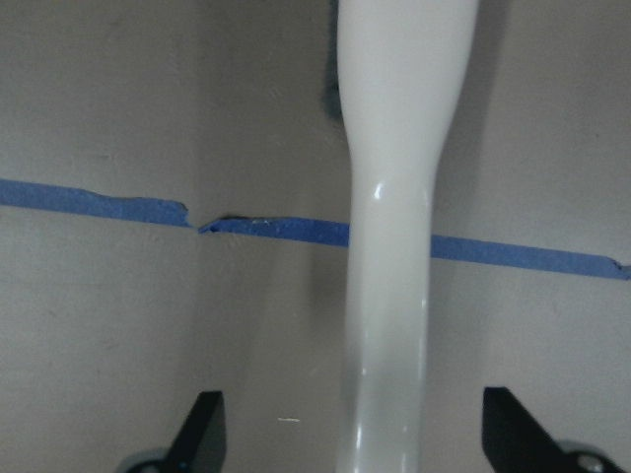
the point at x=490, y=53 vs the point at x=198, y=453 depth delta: 6.2 centimetres
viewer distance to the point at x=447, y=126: 13.2 centimetres
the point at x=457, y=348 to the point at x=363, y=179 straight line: 11.1 centimetres
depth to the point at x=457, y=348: 20.9 centimetres
